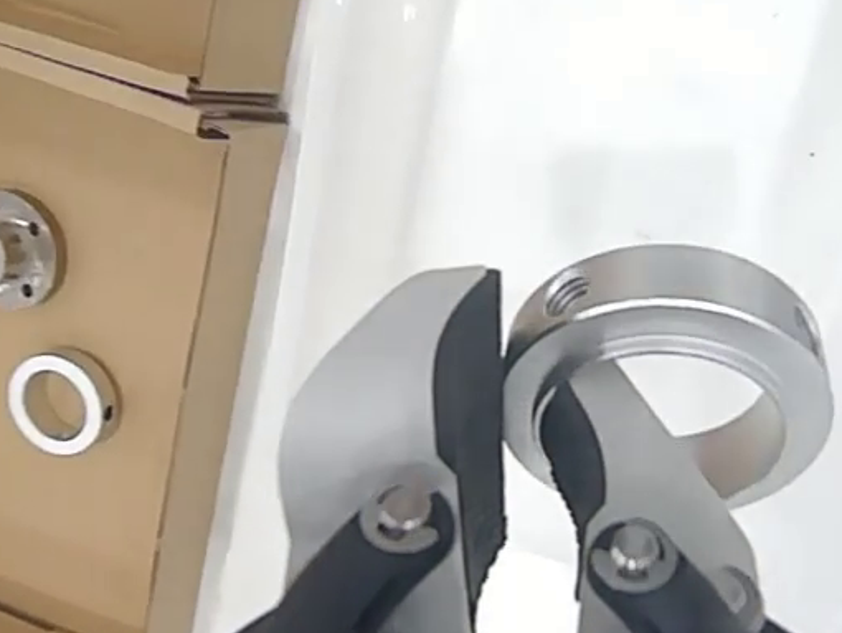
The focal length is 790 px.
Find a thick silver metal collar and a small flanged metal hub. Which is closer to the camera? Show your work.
Thick silver metal collar: at (692, 280), depth ≈ 11.7 cm
Small flanged metal hub: at (5, 250), depth ≈ 34.5 cm
Compare the depths: 11.7 < 34.5
Answer: thick silver metal collar
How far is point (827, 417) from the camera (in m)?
0.125
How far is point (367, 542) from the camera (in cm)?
8.3
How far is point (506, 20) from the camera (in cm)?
30.5
